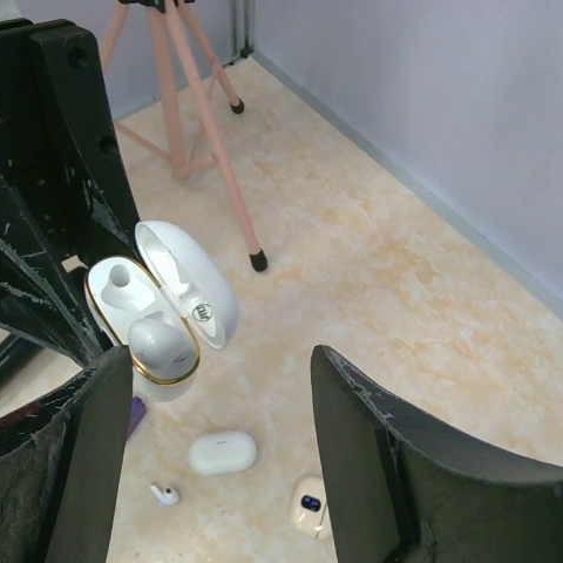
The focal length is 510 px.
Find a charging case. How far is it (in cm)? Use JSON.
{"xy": [161, 302], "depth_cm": 17.1}
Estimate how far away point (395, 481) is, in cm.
7.4
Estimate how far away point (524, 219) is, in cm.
60.2
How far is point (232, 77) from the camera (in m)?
0.81
